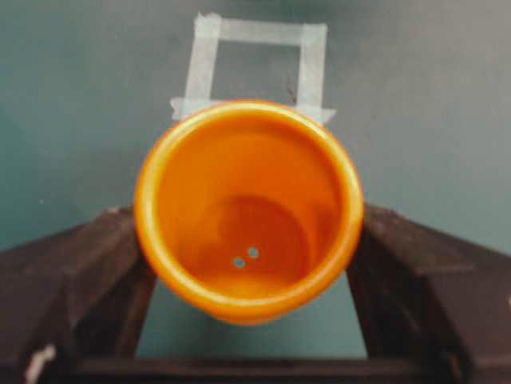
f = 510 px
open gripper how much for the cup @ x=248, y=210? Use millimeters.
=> ~57 millimeters
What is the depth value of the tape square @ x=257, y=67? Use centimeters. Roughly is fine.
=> ~23 centimeters
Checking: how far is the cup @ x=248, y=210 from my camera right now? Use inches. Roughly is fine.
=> ~6 inches
